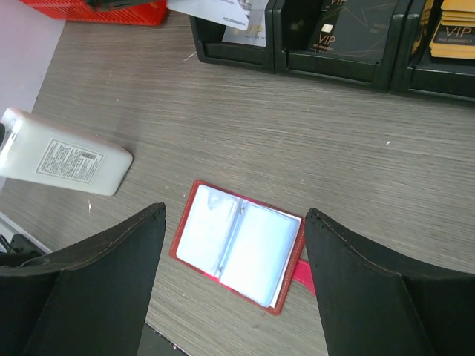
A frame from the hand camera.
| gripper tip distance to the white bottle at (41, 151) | 0.30 m |
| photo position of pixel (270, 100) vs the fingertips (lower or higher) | higher |
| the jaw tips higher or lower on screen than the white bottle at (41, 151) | lower |
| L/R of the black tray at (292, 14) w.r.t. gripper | right |
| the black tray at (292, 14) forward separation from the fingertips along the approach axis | 0.23 m |
